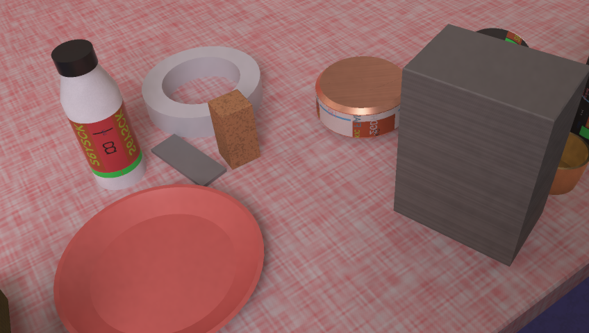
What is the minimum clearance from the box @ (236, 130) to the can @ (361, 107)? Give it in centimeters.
Around 6.6 centimeters.
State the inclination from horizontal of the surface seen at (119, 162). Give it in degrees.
Around 90 deg.
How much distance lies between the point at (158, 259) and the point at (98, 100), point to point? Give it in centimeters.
Around 12.7 centimeters.
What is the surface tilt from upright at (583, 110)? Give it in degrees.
Around 0 deg.
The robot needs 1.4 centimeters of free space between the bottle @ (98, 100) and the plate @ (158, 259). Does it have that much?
Yes.
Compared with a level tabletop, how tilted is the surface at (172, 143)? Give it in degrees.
Around 0 deg.
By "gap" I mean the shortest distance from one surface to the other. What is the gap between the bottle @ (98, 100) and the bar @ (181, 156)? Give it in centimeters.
Around 1.0 centimeters.
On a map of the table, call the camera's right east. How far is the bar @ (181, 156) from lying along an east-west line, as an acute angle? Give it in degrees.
Around 43 deg.
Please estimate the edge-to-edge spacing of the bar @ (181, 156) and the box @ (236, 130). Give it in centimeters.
Around 0.4 centimeters.
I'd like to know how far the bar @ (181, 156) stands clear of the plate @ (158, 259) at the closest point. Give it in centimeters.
Around 1.5 centimeters.
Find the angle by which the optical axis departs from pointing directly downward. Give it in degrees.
Around 45 deg.
